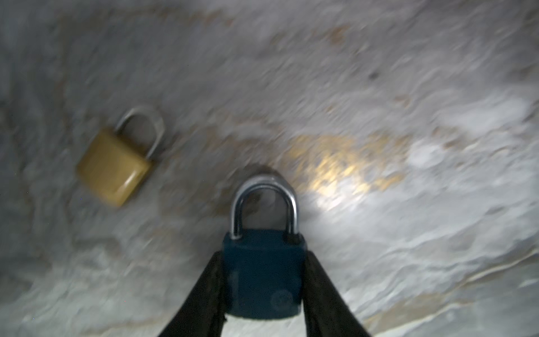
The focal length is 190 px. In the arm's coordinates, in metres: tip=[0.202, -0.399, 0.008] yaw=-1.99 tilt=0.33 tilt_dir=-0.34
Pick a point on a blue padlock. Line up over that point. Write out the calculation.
Blue padlock: pixel (262, 280)
Spot straight below the gripper: (263, 266)
Offset right in the image ≈ 0.001 m
Offset up in the image ≈ 0.004 m
Image right, in the arm's axes = (cos(yaw), sin(yaw)) = (cos(-1.99), sin(-1.99)) = (-0.407, -0.913)
Image up, in the arm's axes = (-sin(yaw), cos(yaw)) = (0.913, -0.407)
Move = offset right × image right + offset up × image up = 0.001 × (-0.407, -0.913) + 0.004 × (0.913, -0.407) = (0.003, -0.003) m
Target = tip + move = (0.202, -0.399) + (0.003, -0.003) = (0.205, -0.402) m
Distance to move = √(0.003² + (-0.003)²) = 0.004 m
Lined up before the move (within 0.02 m)? 0.004 < 0.02, so yes
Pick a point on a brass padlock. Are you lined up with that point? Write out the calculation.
Brass padlock: pixel (114, 166)
Spot straight below the gripper: (263, 266)
Offset right in the image ≈ -0.061 m
Offset up in the image ≈ 0.049 m
Image right, in the arm's axes = (cos(yaw), sin(yaw)) = (cos(-1.99), sin(-1.99)) = (-0.407, -0.913)
Image up, in the arm's axes = (-sin(yaw), cos(yaw)) = (0.913, -0.407)
Move = offset right × image right + offset up × image up = -0.061 × (-0.407, -0.913) + 0.049 × (0.913, -0.407) = (0.070, 0.036) m
Target = tip + move = (0.202, -0.399) + (0.070, 0.036) = (0.272, -0.363) m
Distance to move = √(0.070² + 0.036²) = 0.079 m
Lined up (within 0.02 m)? 0.079 ≥ 0.02, so no
